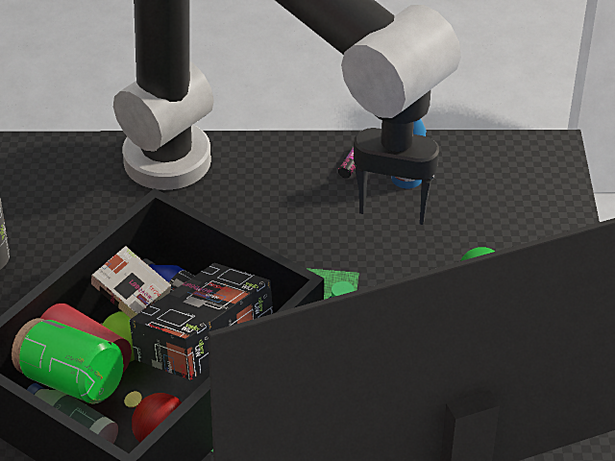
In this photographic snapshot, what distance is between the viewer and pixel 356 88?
2.100 meters

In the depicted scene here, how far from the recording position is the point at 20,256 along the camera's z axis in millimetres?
2453

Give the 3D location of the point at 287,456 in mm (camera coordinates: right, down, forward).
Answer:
(-22, 250, 1849)

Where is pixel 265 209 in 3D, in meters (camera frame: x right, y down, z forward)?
(-0.063, -0.031, 2.530)

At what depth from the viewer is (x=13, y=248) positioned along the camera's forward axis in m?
2.466

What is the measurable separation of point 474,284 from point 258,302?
1.636 feet

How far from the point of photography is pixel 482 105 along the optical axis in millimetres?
3755

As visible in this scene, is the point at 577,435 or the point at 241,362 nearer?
the point at 241,362

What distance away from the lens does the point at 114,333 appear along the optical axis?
2212mm

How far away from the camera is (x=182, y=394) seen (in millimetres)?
2261

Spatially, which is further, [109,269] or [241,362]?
[109,269]

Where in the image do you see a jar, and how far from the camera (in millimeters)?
(67, 359), 2099 millimeters

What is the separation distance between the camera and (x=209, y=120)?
3.708 m

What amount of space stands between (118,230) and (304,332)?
0.670 m

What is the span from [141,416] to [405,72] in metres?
0.556

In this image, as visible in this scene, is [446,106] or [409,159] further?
[446,106]

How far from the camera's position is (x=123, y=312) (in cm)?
227.9

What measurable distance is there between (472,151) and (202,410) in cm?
73.4
